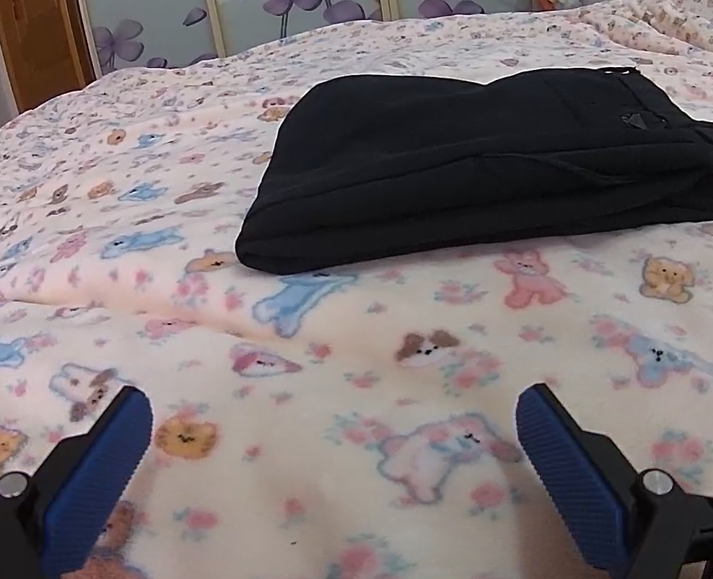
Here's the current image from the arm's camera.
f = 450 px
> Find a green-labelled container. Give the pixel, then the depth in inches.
not in the image
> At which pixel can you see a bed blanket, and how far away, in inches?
(351, 374), 6 inches
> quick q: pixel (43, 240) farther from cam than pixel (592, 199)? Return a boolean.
true
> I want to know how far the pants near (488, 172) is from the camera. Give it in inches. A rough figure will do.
8
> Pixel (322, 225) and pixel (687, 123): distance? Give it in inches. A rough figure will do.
10
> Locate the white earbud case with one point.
not in frame
